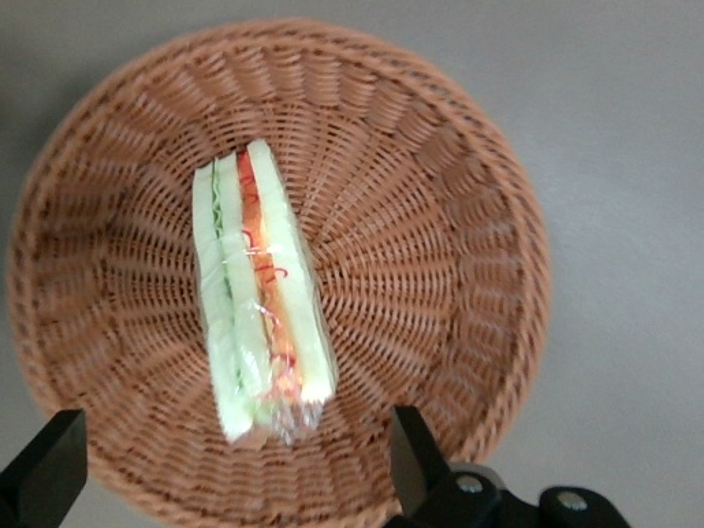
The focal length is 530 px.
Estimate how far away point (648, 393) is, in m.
0.348
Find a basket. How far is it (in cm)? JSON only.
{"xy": [434, 241], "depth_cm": 32.6}
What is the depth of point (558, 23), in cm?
32.4
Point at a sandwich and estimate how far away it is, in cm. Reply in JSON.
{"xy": [259, 287], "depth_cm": 24.3}
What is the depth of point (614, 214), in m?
0.336
